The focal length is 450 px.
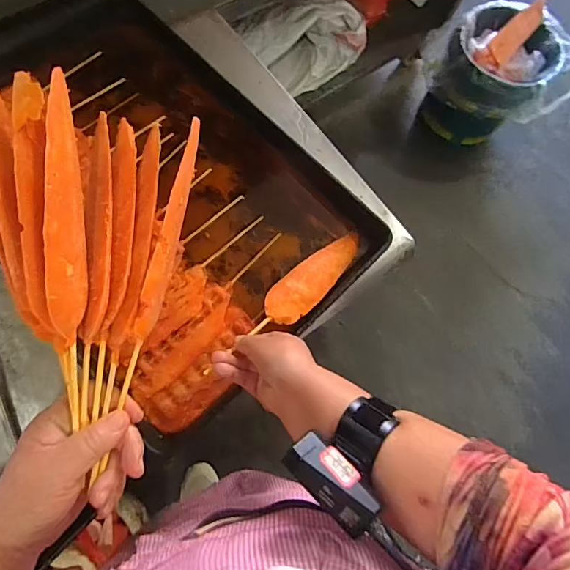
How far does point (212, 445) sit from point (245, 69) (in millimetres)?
972

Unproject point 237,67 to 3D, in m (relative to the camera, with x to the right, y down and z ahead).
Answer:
(-0.076, -0.350, 0.685)

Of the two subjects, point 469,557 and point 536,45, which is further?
point 536,45

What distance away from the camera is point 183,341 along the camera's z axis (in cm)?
55.9

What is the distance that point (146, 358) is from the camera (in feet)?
1.796

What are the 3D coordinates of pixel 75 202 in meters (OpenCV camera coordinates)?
(-0.154, -0.061, 0.314)

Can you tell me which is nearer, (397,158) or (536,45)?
(536,45)

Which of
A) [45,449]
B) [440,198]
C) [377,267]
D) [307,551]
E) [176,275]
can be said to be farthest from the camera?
[440,198]

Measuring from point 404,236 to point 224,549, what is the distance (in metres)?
0.452

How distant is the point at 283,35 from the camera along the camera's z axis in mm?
1124

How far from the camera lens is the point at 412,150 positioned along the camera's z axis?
159.7cm

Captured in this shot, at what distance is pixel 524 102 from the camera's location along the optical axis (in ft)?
4.301

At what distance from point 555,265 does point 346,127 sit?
0.808 meters

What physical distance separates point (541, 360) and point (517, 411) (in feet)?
0.636

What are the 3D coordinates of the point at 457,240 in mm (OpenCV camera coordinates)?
(560, -151, 1514)

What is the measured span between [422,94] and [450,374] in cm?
96.4

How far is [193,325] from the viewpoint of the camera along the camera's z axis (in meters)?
0.566

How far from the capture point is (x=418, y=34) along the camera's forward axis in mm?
1543

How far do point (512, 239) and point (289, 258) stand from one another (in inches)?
44.93

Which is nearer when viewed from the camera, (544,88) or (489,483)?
(489,483)

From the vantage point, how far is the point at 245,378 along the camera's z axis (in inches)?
18.70

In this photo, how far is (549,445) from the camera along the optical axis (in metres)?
1.371

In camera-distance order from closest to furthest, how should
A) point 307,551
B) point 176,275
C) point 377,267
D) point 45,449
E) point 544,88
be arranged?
point 45,449, point 307,551, point 176,275, point 377,267, point 544,88
